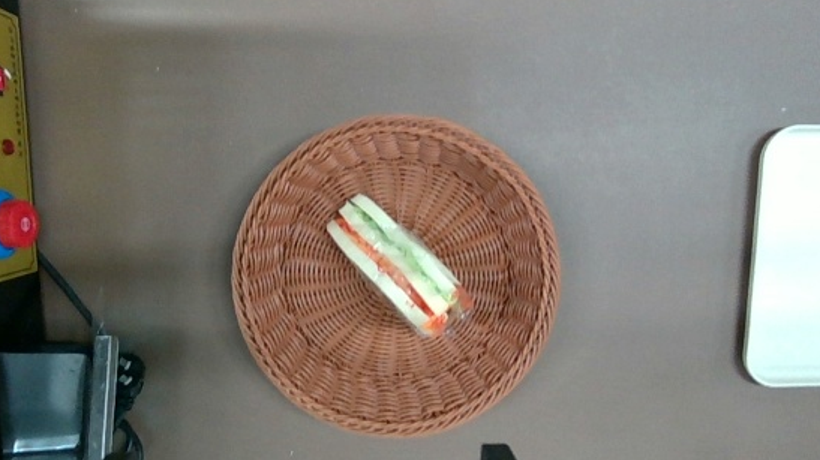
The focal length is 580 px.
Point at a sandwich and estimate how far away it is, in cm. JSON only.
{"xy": [396, 262], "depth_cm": 50.5}
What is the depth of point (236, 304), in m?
0.535
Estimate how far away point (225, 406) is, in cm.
58.2
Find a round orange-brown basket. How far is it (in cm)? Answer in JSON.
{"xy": [303, 331], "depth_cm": 56.8}
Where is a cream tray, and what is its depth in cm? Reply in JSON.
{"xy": [813, 262], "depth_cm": 58.1}
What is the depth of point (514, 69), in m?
0.544
